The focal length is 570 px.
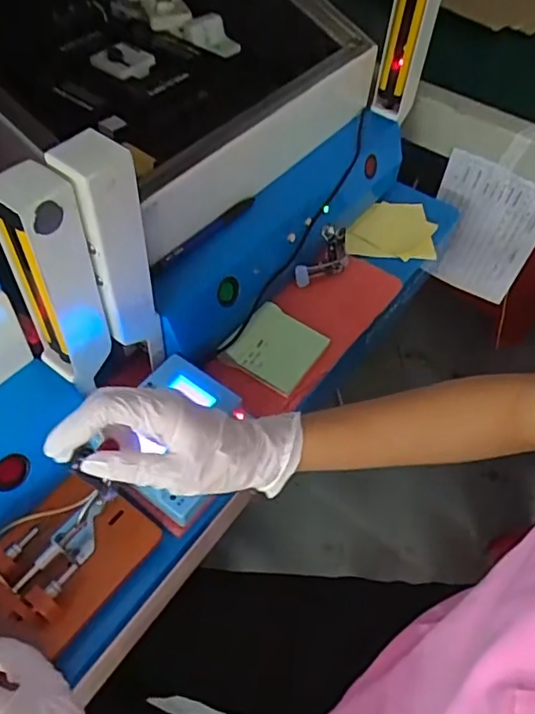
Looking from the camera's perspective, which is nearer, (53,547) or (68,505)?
(53,547)

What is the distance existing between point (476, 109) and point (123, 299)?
0.507m

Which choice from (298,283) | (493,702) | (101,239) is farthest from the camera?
(298,283)

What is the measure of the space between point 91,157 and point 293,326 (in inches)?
10.47

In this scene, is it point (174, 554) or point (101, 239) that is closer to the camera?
point (101, 239)

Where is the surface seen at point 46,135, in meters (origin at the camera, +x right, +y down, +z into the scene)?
(-0.171, -0.171, 0.441)

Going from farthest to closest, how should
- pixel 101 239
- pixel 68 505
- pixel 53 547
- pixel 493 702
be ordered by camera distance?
pixel 68 505, pixel 53 547, pixel 101 239, pixel 493 702

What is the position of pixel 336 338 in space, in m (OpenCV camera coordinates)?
(0.067, -0.018, 0.554)

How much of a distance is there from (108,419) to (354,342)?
0.973 ft

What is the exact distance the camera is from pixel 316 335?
0.546 m

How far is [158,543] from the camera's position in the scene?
435 millimetres

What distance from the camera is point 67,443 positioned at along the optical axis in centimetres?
35.1

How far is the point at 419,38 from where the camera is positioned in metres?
0.626

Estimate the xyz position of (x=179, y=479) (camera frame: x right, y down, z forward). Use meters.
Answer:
(-0.055, 0.077, 0.356)

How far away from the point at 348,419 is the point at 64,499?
0.225 m

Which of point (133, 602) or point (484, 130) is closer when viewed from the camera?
point (133, 602)

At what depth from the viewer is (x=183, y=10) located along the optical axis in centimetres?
62.7

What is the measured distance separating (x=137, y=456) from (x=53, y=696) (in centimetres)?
14.5

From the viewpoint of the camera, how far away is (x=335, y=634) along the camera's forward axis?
1.837 ft

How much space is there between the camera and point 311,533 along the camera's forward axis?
1.048 meters

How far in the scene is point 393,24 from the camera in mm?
753

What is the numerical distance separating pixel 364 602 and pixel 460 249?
471mm

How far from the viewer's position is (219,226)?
1.737ft
